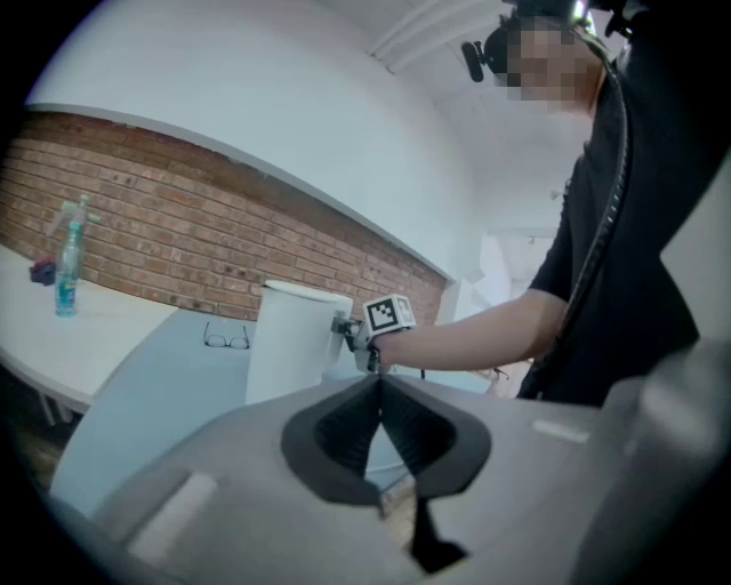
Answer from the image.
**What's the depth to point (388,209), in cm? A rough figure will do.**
101 centimetres

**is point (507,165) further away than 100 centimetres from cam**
yes

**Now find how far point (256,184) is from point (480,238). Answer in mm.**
2124 millimetres

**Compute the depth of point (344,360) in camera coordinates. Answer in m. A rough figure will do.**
0.61 metres

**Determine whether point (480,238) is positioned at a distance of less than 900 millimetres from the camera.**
no

